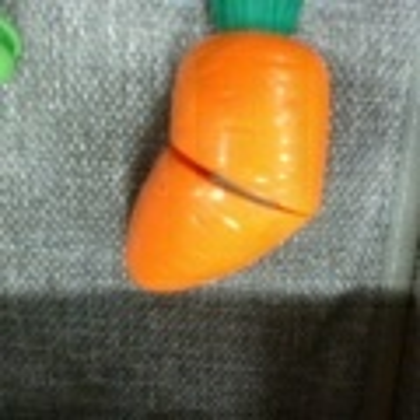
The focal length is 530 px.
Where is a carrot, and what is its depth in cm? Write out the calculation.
Pixel: (239, 173)
Edges: (203, 280), (282, 37)
Size in the image = √((282 − 203)² + (280 − 37)²) = 256 px
Actual size ≈ 5.5 cm
Depth = focal length × actual size / size in the image = 530 × 5.5 / 256 = 11.4 cm
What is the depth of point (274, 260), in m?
0.145
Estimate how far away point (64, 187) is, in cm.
13.6
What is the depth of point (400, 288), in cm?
15.0
